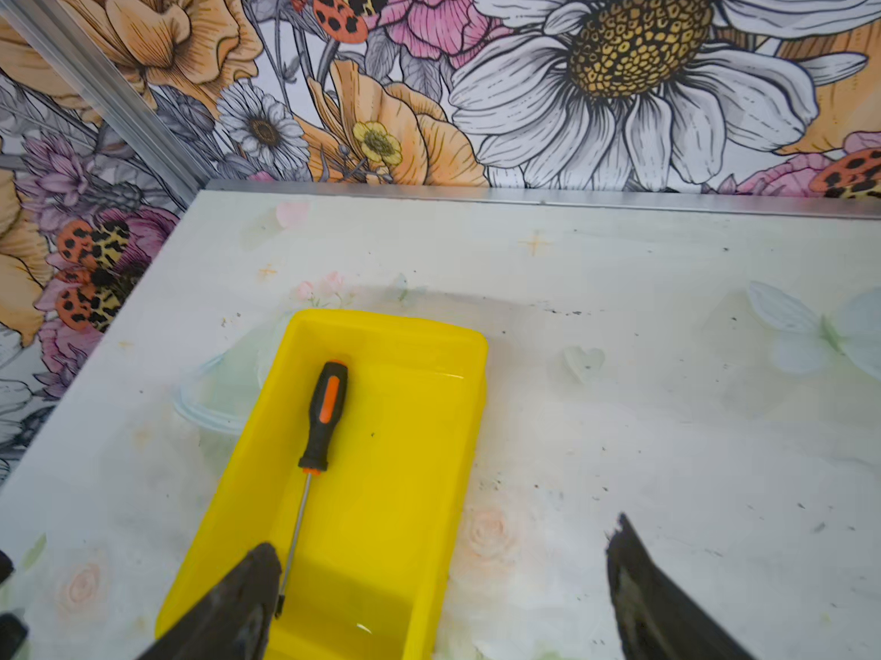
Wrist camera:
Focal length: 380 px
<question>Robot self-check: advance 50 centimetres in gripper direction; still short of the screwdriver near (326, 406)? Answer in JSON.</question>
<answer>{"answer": false}</answer>
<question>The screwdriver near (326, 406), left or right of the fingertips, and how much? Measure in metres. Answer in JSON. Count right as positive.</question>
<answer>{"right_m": -0.103}</answer>
